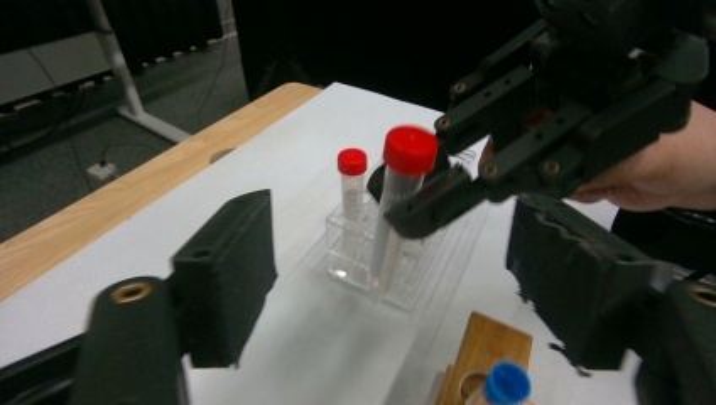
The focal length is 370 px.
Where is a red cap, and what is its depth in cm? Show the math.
Position in the image: (411, 140)
Edges: (384, 150), (436, 150)
Size in the image = 436 - 384 = 52 px
Real size ≈ 2.1 cm
Depth = focal length · real size / size in the image = 370 · 2.1 / 52 = 14.9 cm
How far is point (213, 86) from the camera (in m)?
1.98
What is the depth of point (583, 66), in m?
0.15
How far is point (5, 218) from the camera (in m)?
1.23
